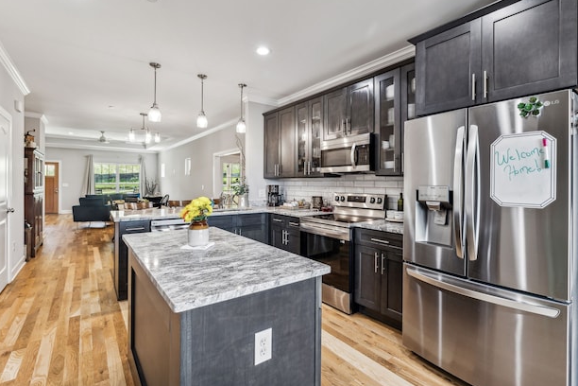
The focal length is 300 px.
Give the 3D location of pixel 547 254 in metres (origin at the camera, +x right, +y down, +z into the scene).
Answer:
(1.32, 0.32, 1.54)

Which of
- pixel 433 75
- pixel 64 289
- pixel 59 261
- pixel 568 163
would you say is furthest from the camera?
pixel 59 261

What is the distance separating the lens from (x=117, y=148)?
38.1 ft

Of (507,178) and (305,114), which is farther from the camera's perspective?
(305,114)

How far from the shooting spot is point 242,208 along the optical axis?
4.32m

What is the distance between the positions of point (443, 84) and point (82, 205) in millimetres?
8400

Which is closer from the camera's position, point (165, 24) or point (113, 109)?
point (165, 24)

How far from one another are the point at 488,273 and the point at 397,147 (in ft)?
4.81

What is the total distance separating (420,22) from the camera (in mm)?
2487

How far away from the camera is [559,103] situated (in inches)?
59.0

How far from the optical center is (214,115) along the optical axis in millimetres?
6071

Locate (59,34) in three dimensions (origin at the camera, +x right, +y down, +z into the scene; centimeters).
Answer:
(-210, -145, 279)

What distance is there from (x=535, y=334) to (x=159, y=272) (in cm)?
192

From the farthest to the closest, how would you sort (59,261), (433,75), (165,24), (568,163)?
(59,261) → (165,24) → (433,75) → (568,163)

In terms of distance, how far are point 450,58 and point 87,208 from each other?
8312mm

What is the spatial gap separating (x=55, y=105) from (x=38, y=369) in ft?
16.4

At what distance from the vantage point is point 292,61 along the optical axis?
3355 millimetres

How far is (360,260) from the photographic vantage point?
2851mm

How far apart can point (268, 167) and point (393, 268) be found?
107 inches

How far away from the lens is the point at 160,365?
4.48ft

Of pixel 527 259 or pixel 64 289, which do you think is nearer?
pixel 527 259

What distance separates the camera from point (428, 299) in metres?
2.09

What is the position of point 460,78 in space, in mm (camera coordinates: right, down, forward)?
(1132, -758, 1990)
